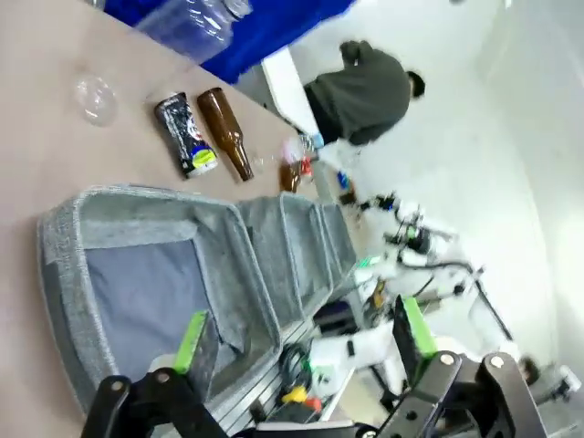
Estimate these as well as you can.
<question>Can you tell me which is farther away, the spot at pixel column 382, row 32 or the dark can at column 187, row 135? Format: JSON</question>
<answer>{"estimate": "spot at pixel column 382, row 32"}</answer>
<question>Find the difference in distance from the camera, the spot at pixel column 502, row 227 versus the spot at pixel column 153, row 126. [inches] Format: JSON</question>
<answer>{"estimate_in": 115.9}</answer>
<question>Give me the depth of the spot at pixel column 246, row 426. [inches] Format: JSON</question>
<answer>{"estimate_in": 25.0}</answer>
<question>Check whether the distance from the camera to the spot at pixel column 462, row 323 is below 80 inches. Format: JSON</question>
<answer>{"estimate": false}</answer>
<question>Compare the depth of the spot at pixel column 229, row 425 and the spot at pixel column 180, row 232; which is closer to the camera? Format: JSON</question>
<answer>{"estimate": "spot at pixel column 180, row 232"}</answer>
<question>In three-dimensional space, how far apart are the spot at pixel column 502, row 227 and the dark can at column 187, row 135? [inches] Format: JSON</question>
<answer>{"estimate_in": 156.1}</answer>
